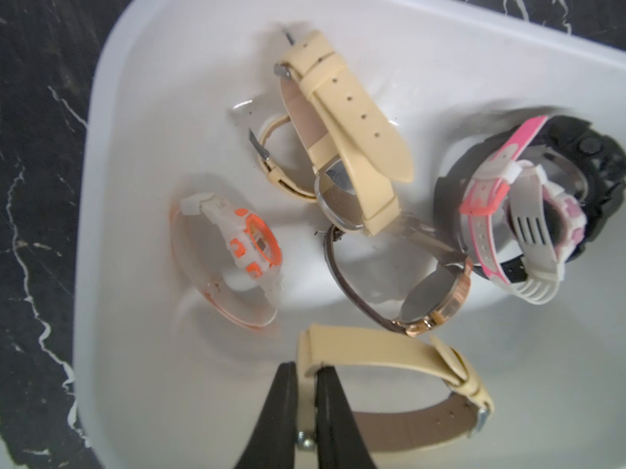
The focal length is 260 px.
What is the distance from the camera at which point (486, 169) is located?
0.12m

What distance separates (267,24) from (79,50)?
10.1cm

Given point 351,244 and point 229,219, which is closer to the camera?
point 229,219

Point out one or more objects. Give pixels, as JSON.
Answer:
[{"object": "cream watch", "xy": [387, 353]}, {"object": "storage box", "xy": [550, 366]}]

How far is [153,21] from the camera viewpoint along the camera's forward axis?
0.07 metres

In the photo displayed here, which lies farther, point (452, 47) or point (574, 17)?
point (574, 17)

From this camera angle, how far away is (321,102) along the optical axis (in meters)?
0.08

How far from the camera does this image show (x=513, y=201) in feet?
0.40

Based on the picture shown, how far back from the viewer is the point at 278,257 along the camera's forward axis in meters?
0.12

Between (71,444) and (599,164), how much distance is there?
27.2 centimetres

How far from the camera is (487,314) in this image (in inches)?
6.55

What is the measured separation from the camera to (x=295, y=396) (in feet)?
0.24

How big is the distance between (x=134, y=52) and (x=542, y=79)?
0.14 m

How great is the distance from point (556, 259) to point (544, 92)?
0.07 meters

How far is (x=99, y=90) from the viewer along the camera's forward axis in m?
0.07

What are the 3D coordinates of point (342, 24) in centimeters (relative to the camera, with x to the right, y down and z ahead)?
(0.9, -6.4, 8.4)

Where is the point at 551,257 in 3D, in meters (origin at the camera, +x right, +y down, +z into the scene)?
(0.106, 0.010, 0.119)

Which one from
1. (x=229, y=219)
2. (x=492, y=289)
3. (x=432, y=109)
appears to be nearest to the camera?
(x=229, y=219)
